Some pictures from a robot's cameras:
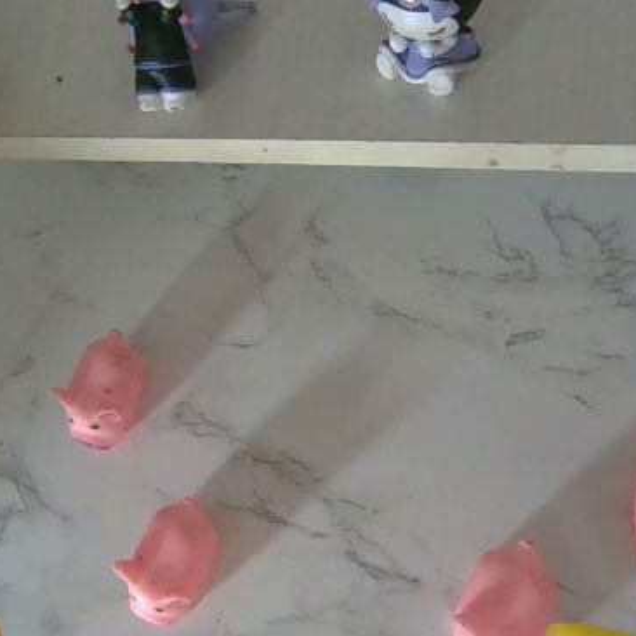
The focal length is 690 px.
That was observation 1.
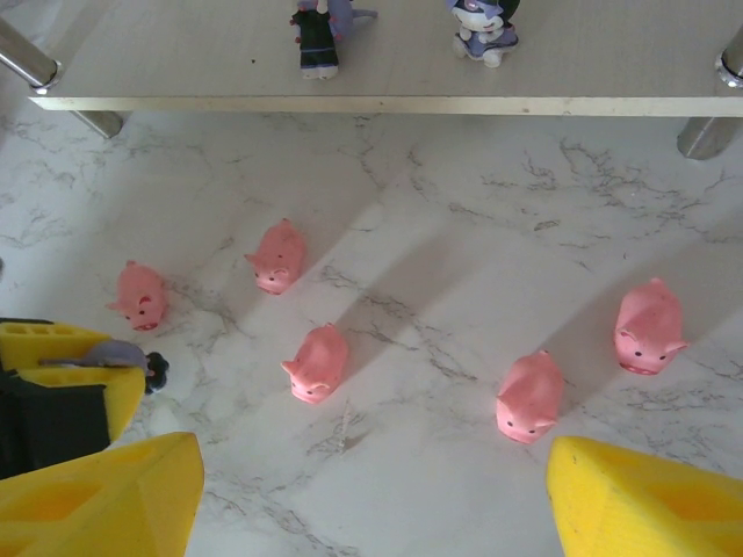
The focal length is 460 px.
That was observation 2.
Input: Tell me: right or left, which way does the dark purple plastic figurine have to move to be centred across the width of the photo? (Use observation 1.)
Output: right
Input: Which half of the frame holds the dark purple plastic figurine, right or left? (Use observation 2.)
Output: right
